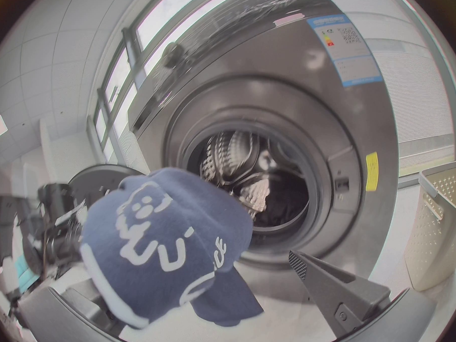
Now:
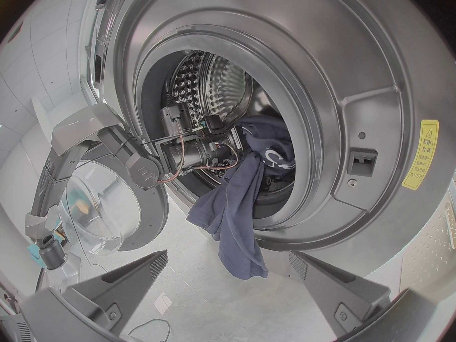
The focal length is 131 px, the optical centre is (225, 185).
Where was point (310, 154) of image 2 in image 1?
[316, 187]
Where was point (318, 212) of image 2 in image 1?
[326, 222]
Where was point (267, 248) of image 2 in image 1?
[290, 274]
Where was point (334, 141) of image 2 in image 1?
[326, 177]
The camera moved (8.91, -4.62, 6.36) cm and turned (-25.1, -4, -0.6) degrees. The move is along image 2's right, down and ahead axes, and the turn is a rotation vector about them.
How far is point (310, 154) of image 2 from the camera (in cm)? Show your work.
Match in image 1: (316, 187)
Lens distortion: too large to triangulate
Depth ≈ 9.2 cm
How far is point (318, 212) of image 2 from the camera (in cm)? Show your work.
Match in image 1: (326, 222)
Lens distortion: too large to triangulate
Depth ≈ 12.5 cm
